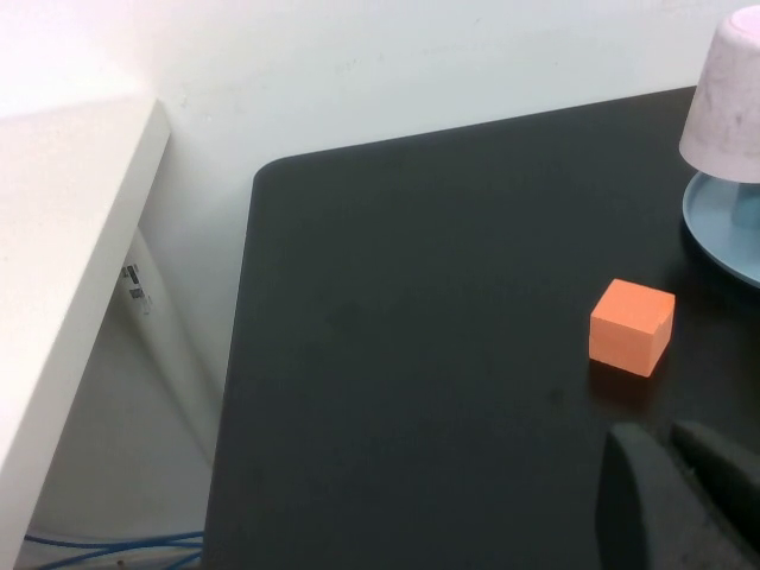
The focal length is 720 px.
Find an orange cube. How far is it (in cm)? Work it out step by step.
Position in the image: (631, 325)
Edge pixels: (618, 369), (642, 285)
Size in the image = sqrt((642 - 618)^2 + (369 - 285)^2) = 87 px
Real size: about 5.5 cm
Distance from the camera = focal length * real size / size in the image = 720 * 5.5 / 87 = 45.5 cm
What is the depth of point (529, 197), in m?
0.620
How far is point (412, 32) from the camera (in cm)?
68.0
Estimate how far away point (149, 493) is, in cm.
117.4
